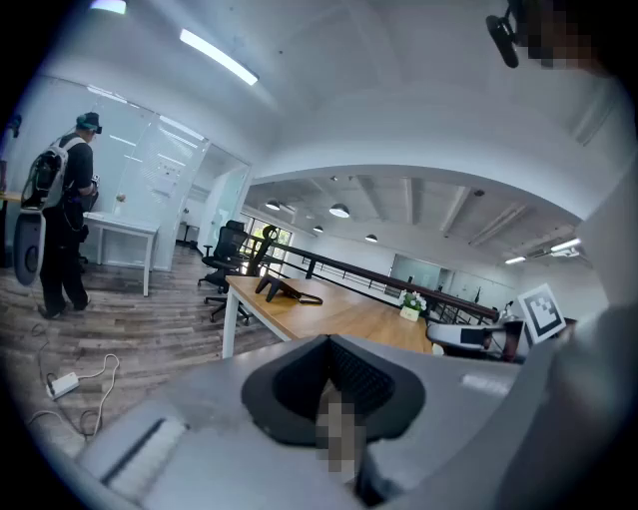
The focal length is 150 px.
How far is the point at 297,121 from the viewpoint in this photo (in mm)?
2417

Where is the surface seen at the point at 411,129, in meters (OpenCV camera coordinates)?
(1.043, -1.448, 1.255)

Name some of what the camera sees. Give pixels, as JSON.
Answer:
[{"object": "person", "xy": [63, 214]}]

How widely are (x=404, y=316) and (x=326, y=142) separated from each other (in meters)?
2.40

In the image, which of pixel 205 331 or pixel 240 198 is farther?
pixel 240 198

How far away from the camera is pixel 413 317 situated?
2.746 ft

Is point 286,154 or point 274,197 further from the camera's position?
point 274,197

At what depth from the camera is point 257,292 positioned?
65.3cm

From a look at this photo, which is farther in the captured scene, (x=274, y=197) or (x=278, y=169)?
(x=274, y=197)

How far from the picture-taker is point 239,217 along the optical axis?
2.86 metres

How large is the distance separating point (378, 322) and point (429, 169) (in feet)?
4.88

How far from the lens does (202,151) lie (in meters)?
1.93

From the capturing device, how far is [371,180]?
158.54 inches

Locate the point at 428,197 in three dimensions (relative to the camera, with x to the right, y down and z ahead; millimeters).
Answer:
(3231, -1738, 3702)

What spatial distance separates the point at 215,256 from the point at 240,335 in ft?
5.09

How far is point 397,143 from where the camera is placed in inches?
53.01

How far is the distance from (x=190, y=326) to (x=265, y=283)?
1193 millimetres

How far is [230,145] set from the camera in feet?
7.28
